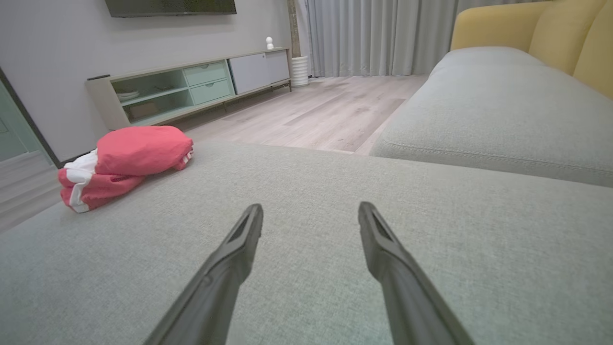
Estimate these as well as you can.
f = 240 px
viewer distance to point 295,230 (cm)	23.4
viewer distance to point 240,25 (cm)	255.8
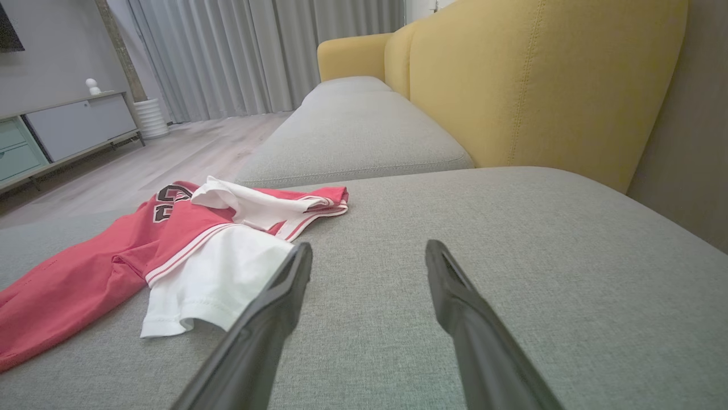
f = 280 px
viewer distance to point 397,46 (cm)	172.1
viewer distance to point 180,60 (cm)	318.8
